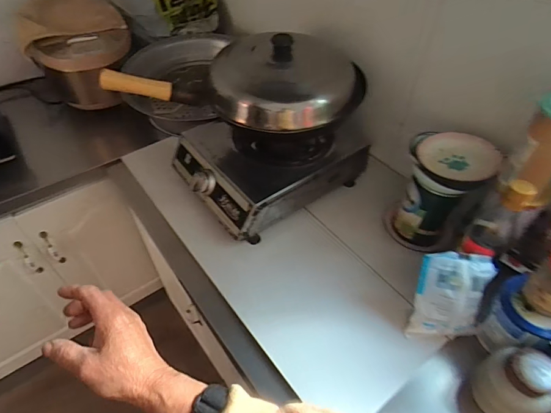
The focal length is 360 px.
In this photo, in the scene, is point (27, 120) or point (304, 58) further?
point (27, 120)

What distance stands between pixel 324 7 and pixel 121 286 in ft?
3.619

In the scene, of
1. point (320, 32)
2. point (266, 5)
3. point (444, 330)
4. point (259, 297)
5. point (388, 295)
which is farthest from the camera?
point (266, 5)

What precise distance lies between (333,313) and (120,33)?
904mm

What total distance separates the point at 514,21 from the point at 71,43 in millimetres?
1029

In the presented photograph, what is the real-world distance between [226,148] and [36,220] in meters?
0.556

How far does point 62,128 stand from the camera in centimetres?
116.2

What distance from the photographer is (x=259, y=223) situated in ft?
2.334

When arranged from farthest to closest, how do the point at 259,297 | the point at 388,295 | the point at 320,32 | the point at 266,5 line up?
the point at 266,5 → the point at 320,32 → the point at 259,297 → the point at 388,295

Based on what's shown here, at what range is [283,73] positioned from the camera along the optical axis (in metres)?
0.704

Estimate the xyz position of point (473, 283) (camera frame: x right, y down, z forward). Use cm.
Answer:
(30.7, 12.0, 56.3)

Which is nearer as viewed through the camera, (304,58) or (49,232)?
(304,58)

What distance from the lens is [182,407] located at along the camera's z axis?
0.313 m

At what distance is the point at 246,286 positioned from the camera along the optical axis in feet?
2.680

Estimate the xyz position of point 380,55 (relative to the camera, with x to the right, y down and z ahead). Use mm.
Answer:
(244, -351, 846)

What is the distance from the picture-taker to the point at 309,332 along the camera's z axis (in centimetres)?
78.6

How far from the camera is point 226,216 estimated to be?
73.1 cm

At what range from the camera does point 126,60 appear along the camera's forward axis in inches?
39.65

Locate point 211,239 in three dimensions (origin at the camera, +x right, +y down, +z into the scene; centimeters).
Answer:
(-14.5, 7.5, 81.6)

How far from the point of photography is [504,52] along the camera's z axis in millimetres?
726

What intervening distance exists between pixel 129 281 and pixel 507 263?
115.6 centimetres

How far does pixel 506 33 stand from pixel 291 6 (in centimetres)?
56.4

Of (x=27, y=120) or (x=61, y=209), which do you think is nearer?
(x=61, y=209)
